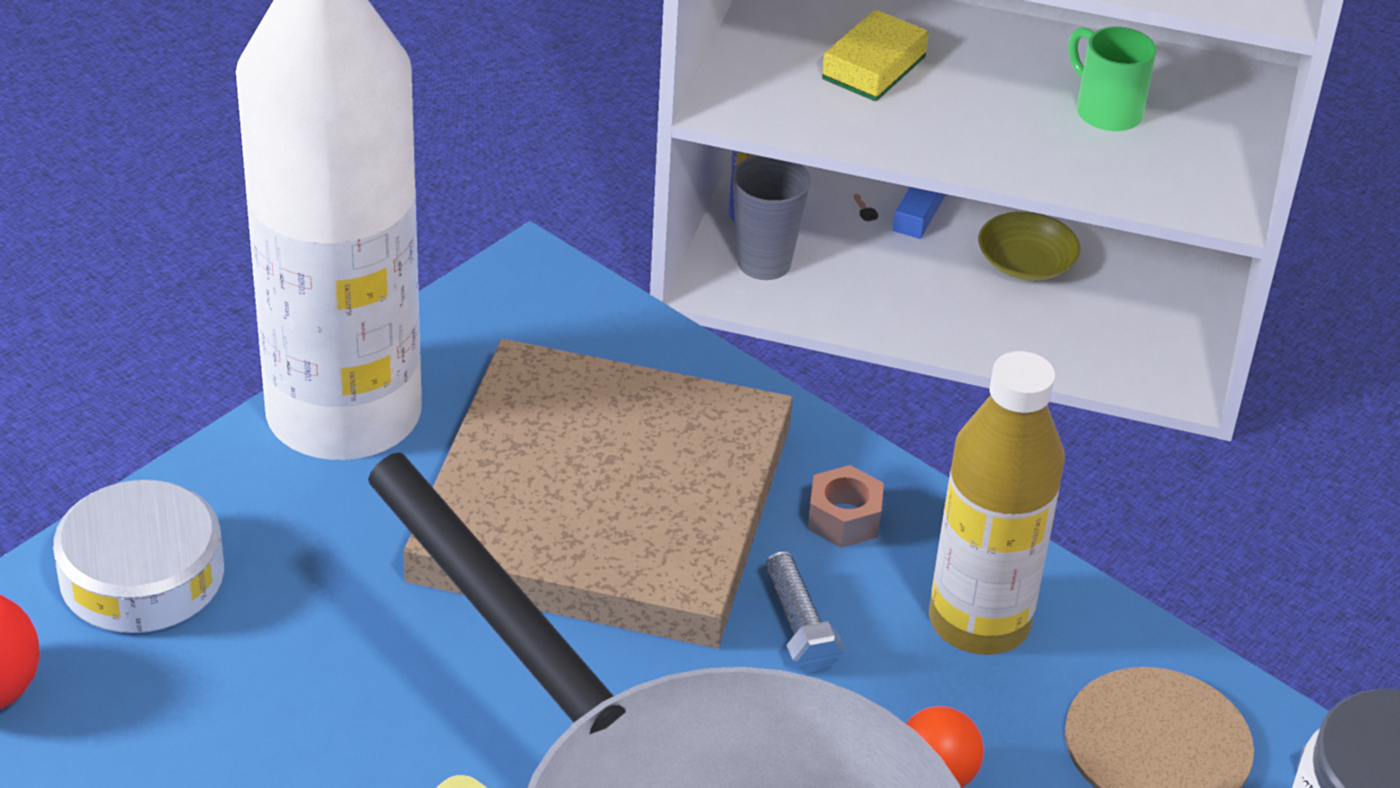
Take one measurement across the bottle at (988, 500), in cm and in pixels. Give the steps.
True size ≈ 5.4 cm
Edge pixels: (947, 494), (1054, 511)
Size in the image = √((1054 - 947)² + (511 - 494)²) = 108 px
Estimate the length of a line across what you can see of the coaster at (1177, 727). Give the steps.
True size ≈ 9.4 cm
Edge pixels: (1065, 727), (1247, 727)
Size in the image = 1247 - 1065 = 182 px
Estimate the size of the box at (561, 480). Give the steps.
True size ≈ 17.4 cm
Edge pixels: (447, 456), (758, 523)
Size in the image = √((758 - 447)² + (523 - 456)²) = 318 px
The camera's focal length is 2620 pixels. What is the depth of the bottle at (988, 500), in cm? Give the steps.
Depth = focal length × true size / size in the image = 2620 × 5.4 / 108 = 131.0 cm
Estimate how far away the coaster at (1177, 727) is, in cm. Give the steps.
Depth = focal length × true size / size in the image = 2620 × 9.4 / 182 = 135.3 cm
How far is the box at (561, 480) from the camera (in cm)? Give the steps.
Depth = focal length × true size / size in the image = 2620 × 17.4 / 318 = 143.4 cm
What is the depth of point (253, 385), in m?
2.629
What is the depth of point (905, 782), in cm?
119.5
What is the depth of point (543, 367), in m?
1.481
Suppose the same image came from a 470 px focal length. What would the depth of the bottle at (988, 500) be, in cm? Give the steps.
Depth = focal length × true size / size in the image = 470 × 5.4 / 108 = 23.5 cm
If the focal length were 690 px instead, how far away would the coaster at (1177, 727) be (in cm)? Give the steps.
Depth = focal length × true size / size in the image = 690 × 9.4 / 182 = 35.6 cm
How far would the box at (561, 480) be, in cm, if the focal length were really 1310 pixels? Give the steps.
Depth = focal length × true size / size in the image = 1310 × 17.4 / 318 = 71.7 cm
